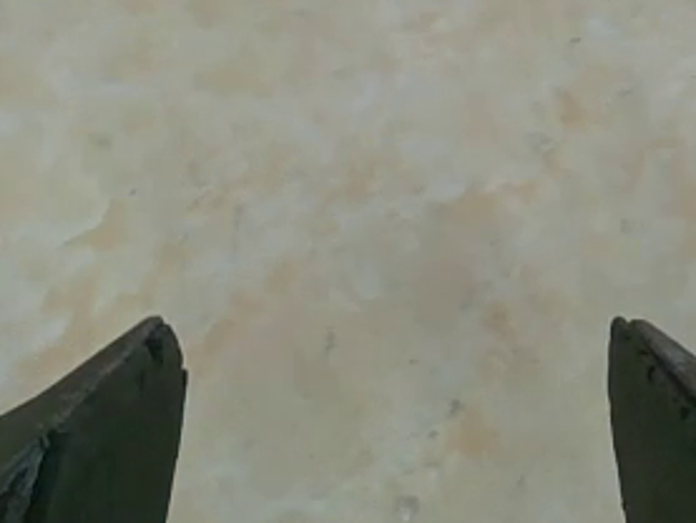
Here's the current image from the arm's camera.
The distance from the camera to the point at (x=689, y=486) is 10.6 centimetres.
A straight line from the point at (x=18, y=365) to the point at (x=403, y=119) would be 18.1 centimetres long.
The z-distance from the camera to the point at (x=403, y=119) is 41.2 centimetres.
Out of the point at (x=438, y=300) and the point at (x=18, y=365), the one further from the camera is the point at (x=438, y=300).
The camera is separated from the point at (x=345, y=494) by 35.2 centimetres.
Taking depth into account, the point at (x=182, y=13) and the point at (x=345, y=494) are 19.9 centimetres apart.
